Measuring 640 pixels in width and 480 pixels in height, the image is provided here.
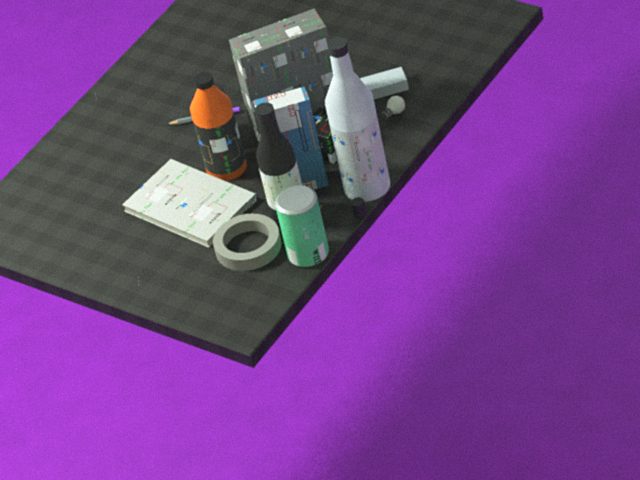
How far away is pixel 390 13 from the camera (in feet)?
14.800

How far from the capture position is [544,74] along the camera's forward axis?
5573 mm

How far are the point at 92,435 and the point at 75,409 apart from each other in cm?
8.5

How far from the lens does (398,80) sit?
4.337 m

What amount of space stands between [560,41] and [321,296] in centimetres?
88.6

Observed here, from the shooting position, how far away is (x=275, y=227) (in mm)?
4121

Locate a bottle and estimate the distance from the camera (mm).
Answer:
[355, 129], 4061 mm

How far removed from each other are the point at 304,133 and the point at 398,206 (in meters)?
1.237

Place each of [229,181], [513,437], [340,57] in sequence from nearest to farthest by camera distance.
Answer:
[340,57], [229,181], [513,437]

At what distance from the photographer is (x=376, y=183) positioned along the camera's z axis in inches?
163.25

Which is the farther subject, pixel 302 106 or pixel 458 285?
pixel 458 285

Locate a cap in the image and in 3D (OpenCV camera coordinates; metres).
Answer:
(358, 207), at (0.062, -0.052, 4.122)

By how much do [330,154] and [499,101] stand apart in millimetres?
1360

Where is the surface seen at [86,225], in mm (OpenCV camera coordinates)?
(-384, -24, 4239)

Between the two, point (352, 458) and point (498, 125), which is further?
point (498, 125)

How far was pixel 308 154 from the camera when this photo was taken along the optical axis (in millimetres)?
4157

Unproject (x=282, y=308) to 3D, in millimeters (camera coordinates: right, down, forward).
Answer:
(-59, 107, 4018)

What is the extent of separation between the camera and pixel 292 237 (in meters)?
4.033

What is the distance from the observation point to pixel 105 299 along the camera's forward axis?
4.102 meters
